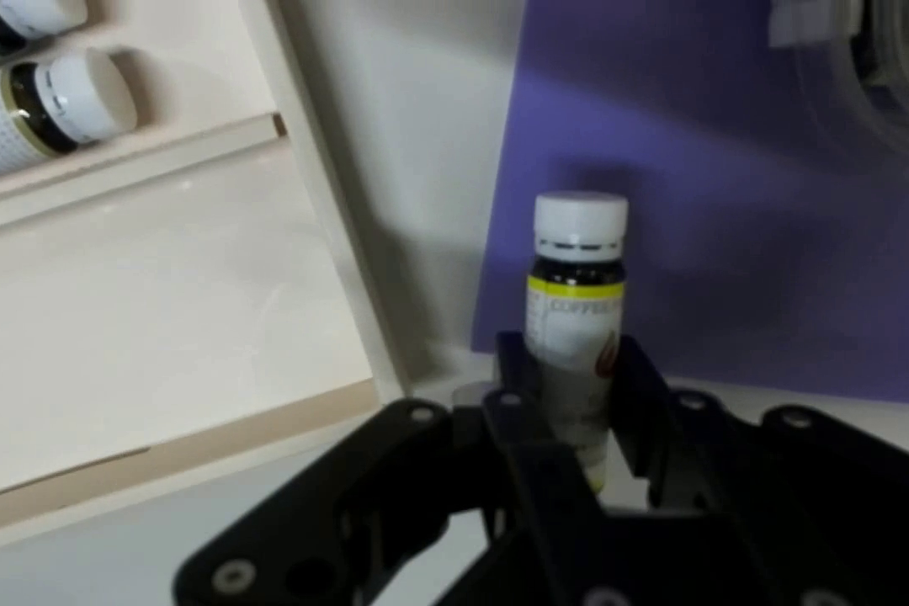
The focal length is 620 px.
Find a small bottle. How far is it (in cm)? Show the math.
Position in the image: (579, 314)
Edge pixels: (524, 337), (618, 345)
Span in the image = √((618 − 524)² + (345 − 337)²) = 94 px
Real span ≈ 2.3 cm
Distance = focal length × real span ÷ span in the image = 620 × 2.3 ÷ 94 = 15.2 cm
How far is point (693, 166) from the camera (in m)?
0.189
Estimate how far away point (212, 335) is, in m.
0.193
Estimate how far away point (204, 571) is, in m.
0.081
